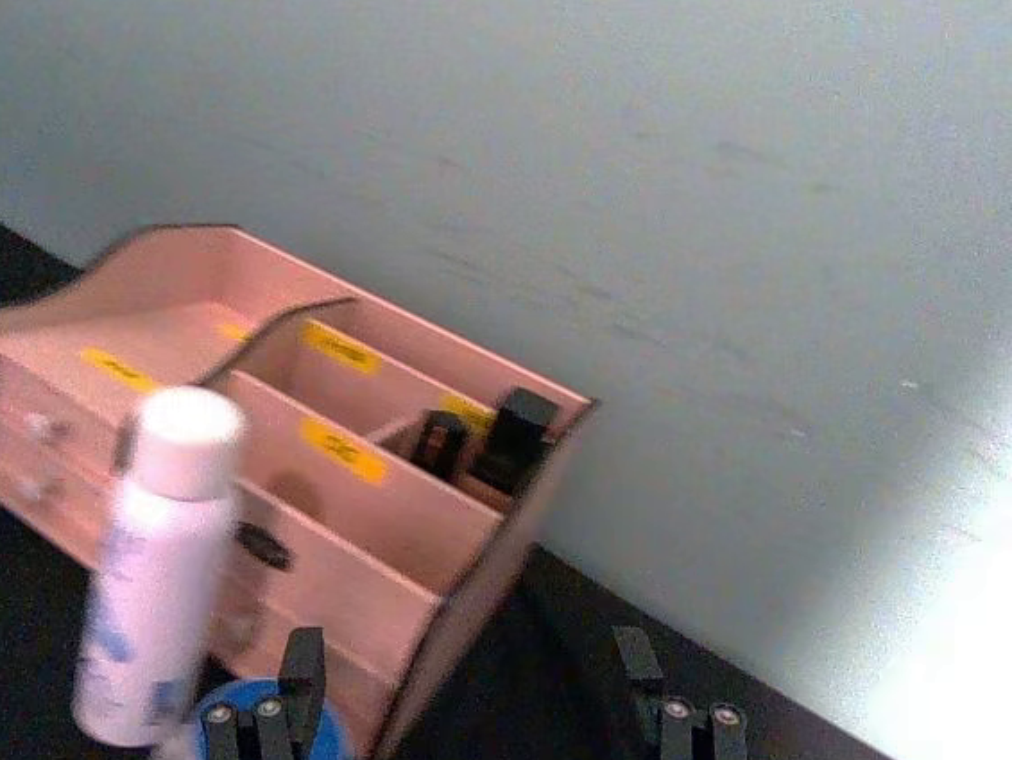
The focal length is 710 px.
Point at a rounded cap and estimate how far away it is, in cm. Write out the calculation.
Pixel: (190, 429)
Edge pixels: (169, 497), (200, 389)
Span in the image = sqrt((200 - 169)^2 + (497 - 389)^2) = 112 px
Physical span ≈ 3.9 cm
Distance from the camera = focal length * physical span / span in the image = 710 * 3.9 / 112 = 24.7 cm
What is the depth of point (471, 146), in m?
0.474
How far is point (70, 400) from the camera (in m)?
0.339
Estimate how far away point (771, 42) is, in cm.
38.0
